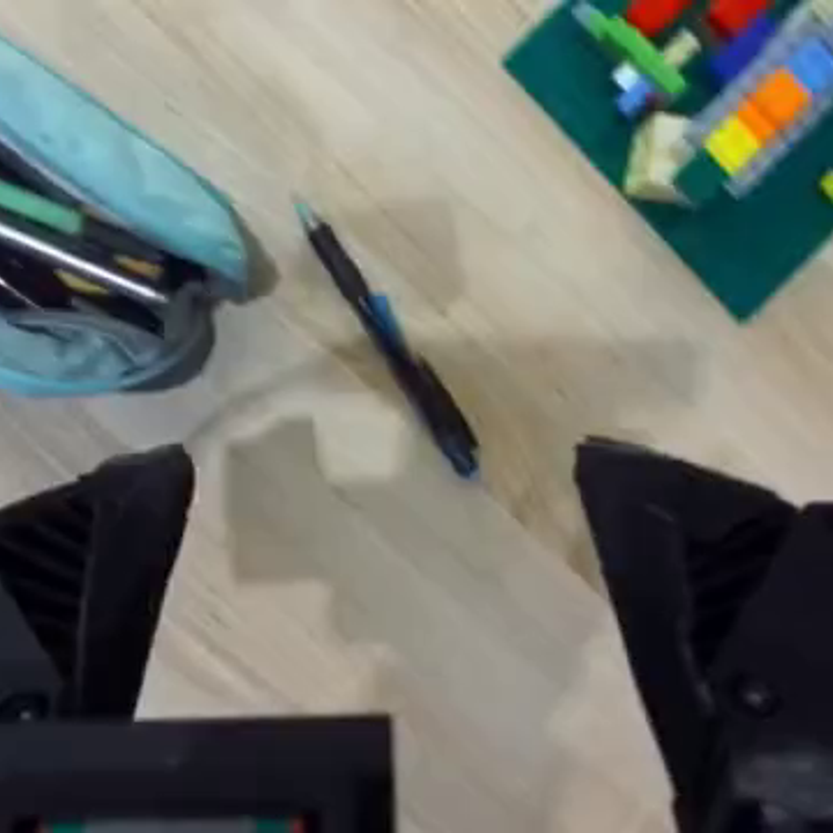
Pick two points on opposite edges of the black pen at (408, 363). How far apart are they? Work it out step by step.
Actual size: about 13.8 cm
Opposite edges: (307, 206), (477, 471)
Size in pixels = sqrt((477 - 307)^2 + (471 - 206)^2) = 315 px
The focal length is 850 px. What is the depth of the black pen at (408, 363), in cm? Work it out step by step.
Distance from the camera = focal length * actual size / size in pixels = 850 * 13.8 / 315 = 37.2 cm
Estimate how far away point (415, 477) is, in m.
0.383
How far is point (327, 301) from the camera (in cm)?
37.6
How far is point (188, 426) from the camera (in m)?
0.375
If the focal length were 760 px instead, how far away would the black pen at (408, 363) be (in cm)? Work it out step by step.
Distance from the camera = focal length * actual size / size in pixels = 760 * 13.8 / 315 = 33.3 cm
